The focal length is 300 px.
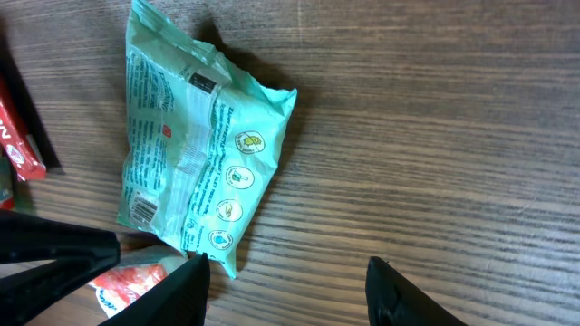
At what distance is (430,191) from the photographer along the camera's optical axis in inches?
4.97

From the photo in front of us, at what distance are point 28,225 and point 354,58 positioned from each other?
0.171 meters

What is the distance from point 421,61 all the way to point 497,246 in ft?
0.280

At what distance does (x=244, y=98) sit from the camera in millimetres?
112

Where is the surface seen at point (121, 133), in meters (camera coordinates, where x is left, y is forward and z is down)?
(0.099, 0.176, -0.017)

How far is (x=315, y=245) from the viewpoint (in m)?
0.156

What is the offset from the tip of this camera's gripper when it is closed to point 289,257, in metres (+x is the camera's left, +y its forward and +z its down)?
(-0.001, 0.070, 0.019)

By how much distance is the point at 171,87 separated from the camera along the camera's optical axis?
0.391 ft

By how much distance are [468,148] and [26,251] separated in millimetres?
196

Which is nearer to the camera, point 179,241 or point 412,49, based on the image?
point 412,49

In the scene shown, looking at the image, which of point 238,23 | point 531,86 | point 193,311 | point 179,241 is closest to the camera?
point 193,311

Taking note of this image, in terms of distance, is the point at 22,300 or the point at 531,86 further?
the point at 22,300

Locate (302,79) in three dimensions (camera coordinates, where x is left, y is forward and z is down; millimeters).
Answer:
(-7, 128, -36)

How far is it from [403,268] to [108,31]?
0.638 ft

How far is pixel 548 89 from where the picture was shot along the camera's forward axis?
0.330 feet

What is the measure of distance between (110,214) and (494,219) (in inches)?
8.99

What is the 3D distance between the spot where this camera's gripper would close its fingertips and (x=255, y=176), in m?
0.043

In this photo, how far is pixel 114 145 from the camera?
18.2cm

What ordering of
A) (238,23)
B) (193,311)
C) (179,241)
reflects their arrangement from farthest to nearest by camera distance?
(179,241), (238,23), (193,311)

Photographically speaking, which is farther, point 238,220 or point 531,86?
point 238,220

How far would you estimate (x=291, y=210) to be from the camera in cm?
15.4

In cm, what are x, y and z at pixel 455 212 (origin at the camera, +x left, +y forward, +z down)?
(-7.2, 12.6, 2.2)

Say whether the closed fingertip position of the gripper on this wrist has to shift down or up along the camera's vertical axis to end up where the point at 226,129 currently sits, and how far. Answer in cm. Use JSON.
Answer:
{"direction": "up", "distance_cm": 4.8}

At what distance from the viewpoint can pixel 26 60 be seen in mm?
181

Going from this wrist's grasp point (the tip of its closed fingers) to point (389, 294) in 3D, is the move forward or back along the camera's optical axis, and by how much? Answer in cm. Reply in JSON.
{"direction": "back", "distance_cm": 2.2}

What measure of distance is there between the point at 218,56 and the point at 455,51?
89 mm

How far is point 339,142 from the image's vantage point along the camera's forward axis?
0.132 metres
